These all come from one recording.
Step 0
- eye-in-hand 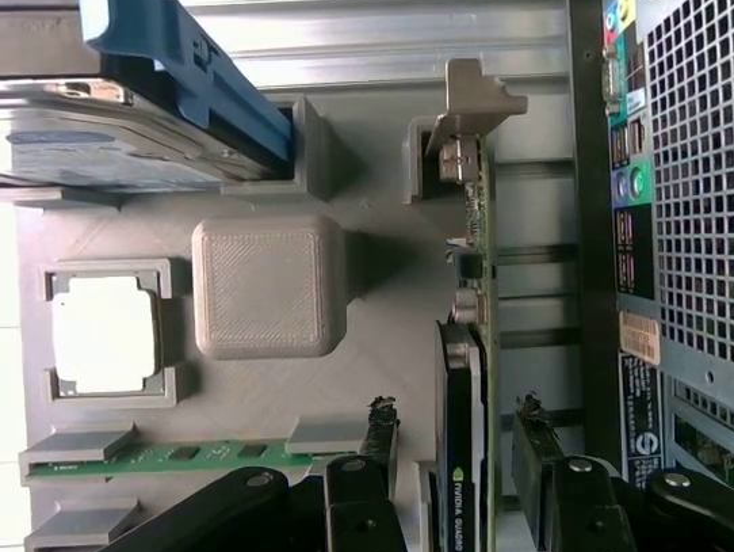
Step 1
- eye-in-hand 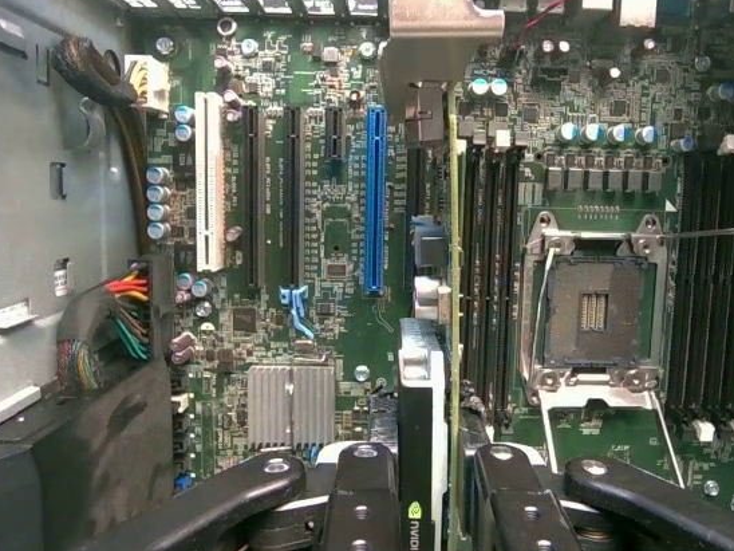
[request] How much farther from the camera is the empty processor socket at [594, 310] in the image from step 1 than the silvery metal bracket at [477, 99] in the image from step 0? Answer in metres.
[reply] 0.15m
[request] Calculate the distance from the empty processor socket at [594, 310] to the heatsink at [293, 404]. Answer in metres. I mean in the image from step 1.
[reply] around 0.17m
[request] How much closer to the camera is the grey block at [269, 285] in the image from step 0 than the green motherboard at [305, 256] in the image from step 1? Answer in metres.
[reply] 0.17m
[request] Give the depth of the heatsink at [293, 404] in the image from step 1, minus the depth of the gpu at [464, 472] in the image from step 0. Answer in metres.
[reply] 0.10m
